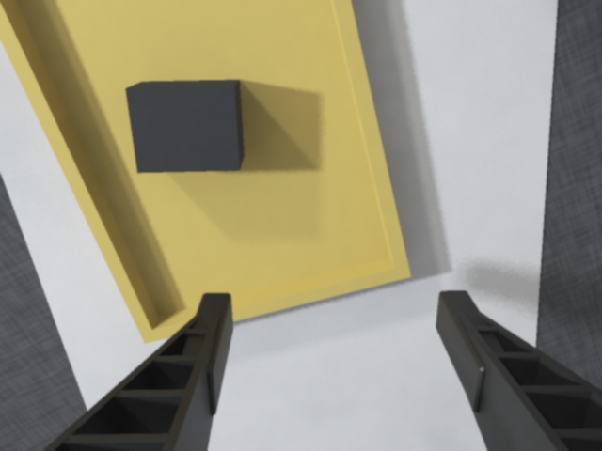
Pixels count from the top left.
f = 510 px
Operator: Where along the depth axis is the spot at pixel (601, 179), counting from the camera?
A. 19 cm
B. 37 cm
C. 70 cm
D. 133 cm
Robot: A.
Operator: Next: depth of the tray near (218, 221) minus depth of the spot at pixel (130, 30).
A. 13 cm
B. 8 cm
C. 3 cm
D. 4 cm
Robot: C.
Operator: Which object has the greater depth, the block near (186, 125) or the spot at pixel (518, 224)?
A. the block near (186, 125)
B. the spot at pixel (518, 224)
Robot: B.
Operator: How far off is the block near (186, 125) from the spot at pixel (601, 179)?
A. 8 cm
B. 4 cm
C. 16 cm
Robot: C.
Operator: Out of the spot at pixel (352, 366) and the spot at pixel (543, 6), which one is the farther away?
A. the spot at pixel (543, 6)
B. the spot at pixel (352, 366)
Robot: B.
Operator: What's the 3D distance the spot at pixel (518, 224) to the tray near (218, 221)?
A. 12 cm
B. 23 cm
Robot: A.
